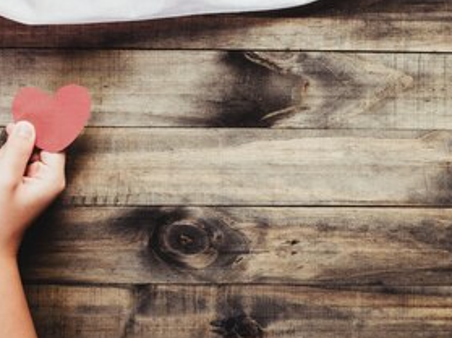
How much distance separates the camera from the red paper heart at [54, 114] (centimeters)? ~87.3 cm
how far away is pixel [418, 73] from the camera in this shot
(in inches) ~35.4 in
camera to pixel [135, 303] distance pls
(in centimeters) ~89.1 cm
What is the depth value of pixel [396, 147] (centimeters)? ~89.8 cm
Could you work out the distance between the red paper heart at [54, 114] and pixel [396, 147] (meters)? ~0.286 m
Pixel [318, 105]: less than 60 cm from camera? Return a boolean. False
